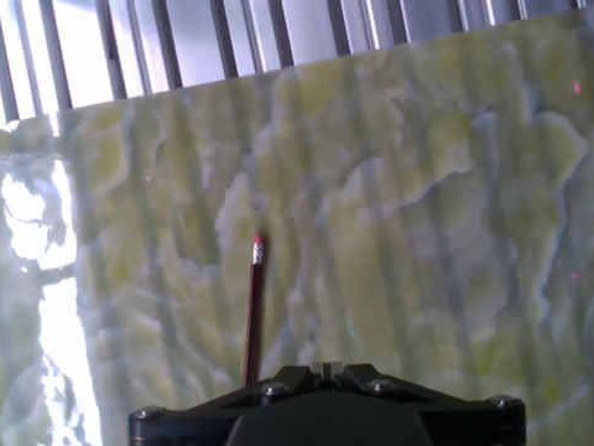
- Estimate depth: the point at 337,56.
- 384 mm
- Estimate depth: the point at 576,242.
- 365 mm
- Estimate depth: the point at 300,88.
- 386 mm
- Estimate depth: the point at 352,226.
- 383 mm
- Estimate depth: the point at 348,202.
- 384 mm
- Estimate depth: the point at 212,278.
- 396 mm
